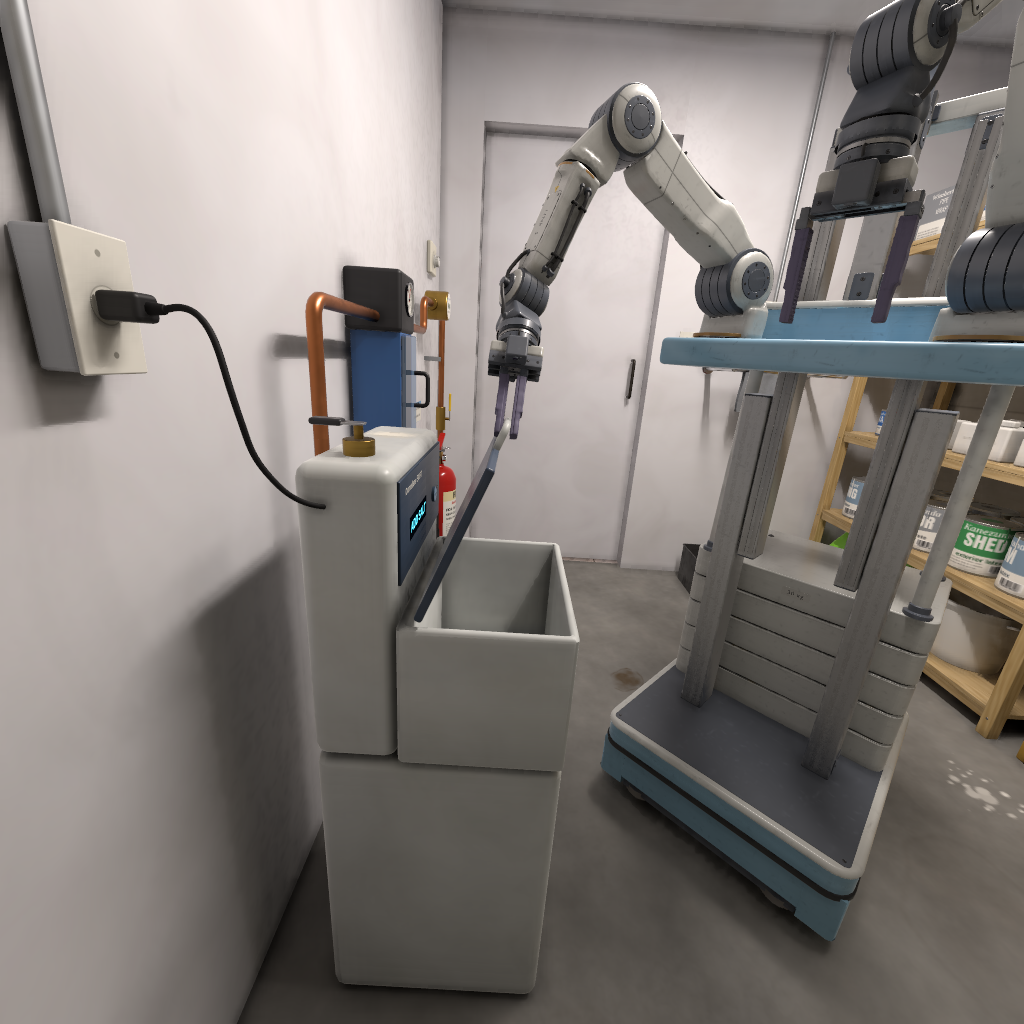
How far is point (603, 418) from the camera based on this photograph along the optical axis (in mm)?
2470

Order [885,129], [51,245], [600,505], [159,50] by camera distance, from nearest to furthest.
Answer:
[51,245] → [885,129] → [159,50] → [600,505]

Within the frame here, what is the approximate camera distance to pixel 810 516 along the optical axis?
2535 mm

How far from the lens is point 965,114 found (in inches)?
29.31

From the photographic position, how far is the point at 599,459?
8.327ft

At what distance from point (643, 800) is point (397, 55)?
214.5cm

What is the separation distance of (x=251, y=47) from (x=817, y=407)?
8.389 feet

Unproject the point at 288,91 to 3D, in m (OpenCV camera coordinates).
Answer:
(-0.359, -0.675, 0.752)

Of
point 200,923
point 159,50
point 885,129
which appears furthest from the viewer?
point 200,923

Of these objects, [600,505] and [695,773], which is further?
[600,505]

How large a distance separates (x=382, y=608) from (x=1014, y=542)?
2032 millimetres

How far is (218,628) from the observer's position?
0.658 metres

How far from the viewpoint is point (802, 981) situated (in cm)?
88.3

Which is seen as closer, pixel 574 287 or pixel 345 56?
pixel 345 56

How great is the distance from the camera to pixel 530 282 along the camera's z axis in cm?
73.0

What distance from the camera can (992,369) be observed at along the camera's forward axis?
60.4cm

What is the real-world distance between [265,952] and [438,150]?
261.2 cm

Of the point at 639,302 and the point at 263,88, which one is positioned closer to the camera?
the point at 263,88

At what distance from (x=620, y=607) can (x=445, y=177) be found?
209.6cm

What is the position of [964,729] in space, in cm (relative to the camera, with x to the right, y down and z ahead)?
(151.3, 72.7, 156.6)

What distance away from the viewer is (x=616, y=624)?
206.1 centimetres

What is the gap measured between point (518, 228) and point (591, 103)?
546 mm

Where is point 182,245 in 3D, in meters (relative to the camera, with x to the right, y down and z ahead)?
(-0.381, -0.308, 0.542)
